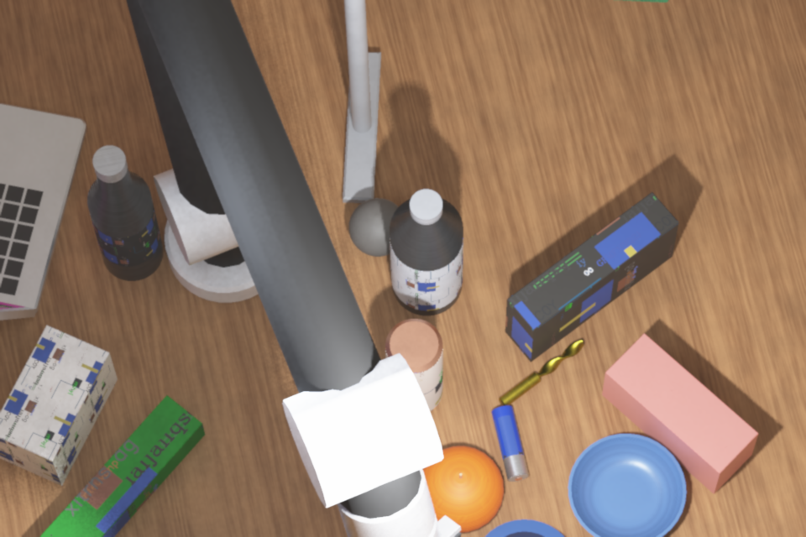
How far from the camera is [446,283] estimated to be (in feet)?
9.63

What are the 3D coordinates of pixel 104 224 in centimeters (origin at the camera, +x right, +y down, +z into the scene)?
(-27.8, -4.1, 289.1)

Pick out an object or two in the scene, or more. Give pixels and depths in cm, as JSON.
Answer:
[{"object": "bottle", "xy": [123, 217], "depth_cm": 288.1}, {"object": "battery", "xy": [510, 443], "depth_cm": 293.6}]

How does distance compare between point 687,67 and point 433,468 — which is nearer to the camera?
point 433,468

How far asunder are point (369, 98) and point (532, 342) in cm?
28.9

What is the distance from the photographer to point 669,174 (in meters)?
3.06

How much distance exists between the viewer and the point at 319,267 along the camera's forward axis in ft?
7.93

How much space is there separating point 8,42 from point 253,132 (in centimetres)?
73.9

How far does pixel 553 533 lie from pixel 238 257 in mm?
401

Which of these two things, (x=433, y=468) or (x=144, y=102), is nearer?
(x=433, y=468)

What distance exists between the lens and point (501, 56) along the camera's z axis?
3.10 meters

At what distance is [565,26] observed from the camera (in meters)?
3.11

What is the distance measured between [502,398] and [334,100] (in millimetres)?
357

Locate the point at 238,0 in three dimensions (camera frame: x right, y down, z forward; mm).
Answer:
(-166, -271, 3128)

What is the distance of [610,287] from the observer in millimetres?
2962

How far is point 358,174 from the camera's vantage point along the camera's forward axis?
3045 millimetres

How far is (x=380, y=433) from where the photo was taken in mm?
2374
